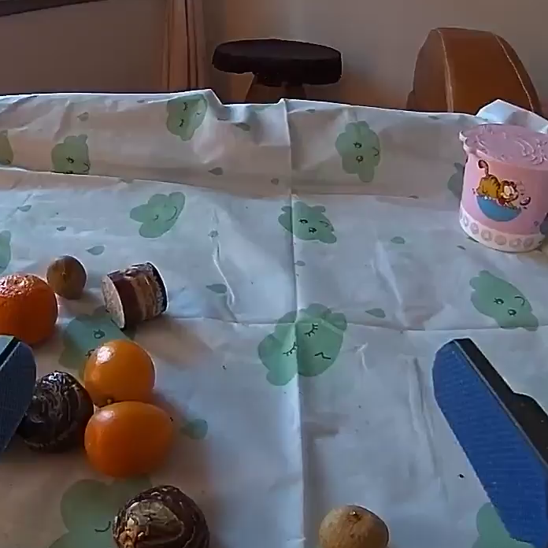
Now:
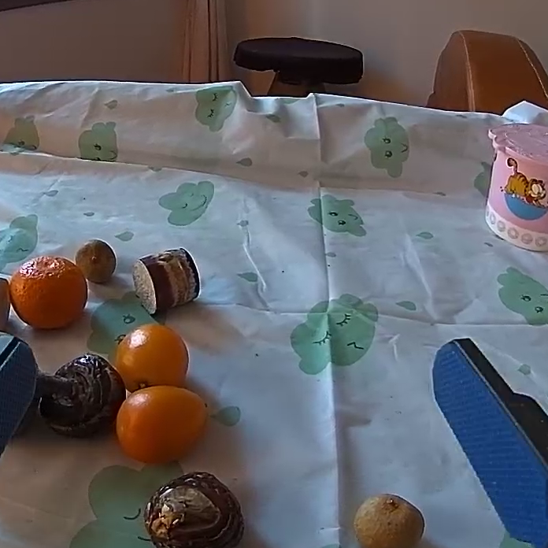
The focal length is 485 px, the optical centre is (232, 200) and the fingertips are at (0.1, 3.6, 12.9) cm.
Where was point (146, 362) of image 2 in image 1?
[112, 378]
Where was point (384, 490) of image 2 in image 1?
[349, 502]
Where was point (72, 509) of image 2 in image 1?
[45, 522]
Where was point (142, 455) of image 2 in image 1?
[111, 469]
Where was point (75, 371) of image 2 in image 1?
[44, 388]
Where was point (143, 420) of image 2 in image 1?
[110, 436]
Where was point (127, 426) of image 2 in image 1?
[94, 441]
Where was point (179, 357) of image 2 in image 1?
[145, 372]
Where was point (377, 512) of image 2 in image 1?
[341, 523]
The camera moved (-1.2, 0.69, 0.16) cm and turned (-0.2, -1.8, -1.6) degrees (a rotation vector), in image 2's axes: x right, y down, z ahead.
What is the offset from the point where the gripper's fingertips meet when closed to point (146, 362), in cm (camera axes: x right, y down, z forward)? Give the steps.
Match in image 1: (112, 378)
Lens distortion: too large to triangulate
Estimated depth ≈ 21.0 cm
Right of the camera ≈ -3.9 cm
Down from the camera ≈ 7.4 cm
From the fingertips = (right, down, depth) − fingertips = (-3.9, 7.4, 21.0) − (0.1, 3.6, 12.9) = (-4.0, 3.8, 8.1) cm
Between the fingers? no
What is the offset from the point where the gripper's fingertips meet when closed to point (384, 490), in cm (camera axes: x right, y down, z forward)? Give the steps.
Match in image 1: (349, 502)
Lens distortion: too large to triangulate
Estimated depth ≈ 17.4 cm
Right of the camera ≈ 6.5 cm
Down from the camera ≈ 12.5 cm
From the fingertips = (right, down, depth) − fingertips = (6.5, 12.5, 17.4) − (0.1, 3.6, 12.9) = (6.4, 8.9, 4.5) cm
Between the fingers? no
